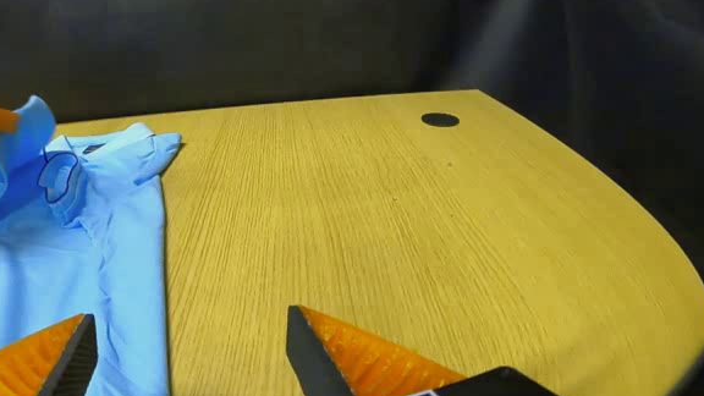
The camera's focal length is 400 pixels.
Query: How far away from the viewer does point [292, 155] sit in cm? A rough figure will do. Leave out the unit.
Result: 45
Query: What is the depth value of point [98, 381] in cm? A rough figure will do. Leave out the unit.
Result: 17
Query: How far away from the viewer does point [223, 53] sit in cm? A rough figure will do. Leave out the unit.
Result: 56
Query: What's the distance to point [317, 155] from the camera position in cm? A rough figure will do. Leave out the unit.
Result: 45
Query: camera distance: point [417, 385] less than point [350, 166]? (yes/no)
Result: Yes
